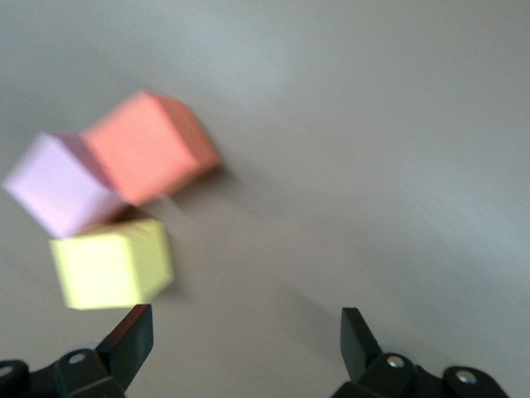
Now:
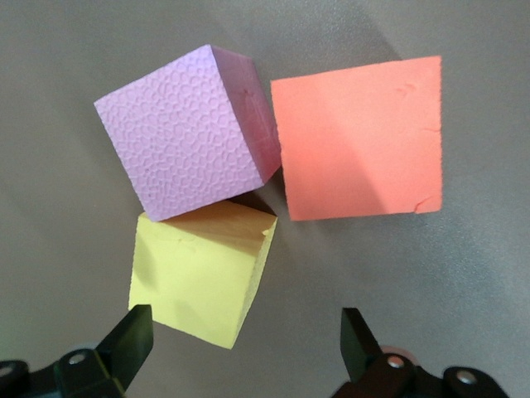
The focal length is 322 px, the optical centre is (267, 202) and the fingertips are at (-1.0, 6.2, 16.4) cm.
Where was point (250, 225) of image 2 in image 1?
[132, 225]
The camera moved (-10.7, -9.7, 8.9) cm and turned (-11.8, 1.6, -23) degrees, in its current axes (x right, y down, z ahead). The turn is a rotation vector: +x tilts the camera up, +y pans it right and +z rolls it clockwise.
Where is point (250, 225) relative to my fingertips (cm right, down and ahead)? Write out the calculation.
Match in image 1: (132, 225)
Lens distortion: small
With the camera's turn undone = (132, 225) rotated by (11.8, -1.6, 23) degrees = (133, 101)
Shift in y = 101 - 225 = -124 px
Pixels from centre = 101 - 202 = -101 px
Depth = (focal length · move down - pixels from centre · move ahead) / shift = (322 · (-9.7) - (-101) · 8.9) / (-124) = (-3123.4 - (-898.9)) / (-124) = -2224.5 / (-124) = 17.9 cm
Right of the camera = (x - centre x) · depth / focal length = (250 - 267) · 17.9 / 322 = -0.9 cm
Down from the camera = (y - centre y) · depth / focal length = (225 - 202) · 17.9 / 322 = 1.3 cm
Offset = (right, down, depth) - fingertips = (-0.9, 1.3, 17.9) - (-1.0, 6.2, 16.4) = (0.1, -4.9, 1.5) cm
Is that point where the fingertips would close? no
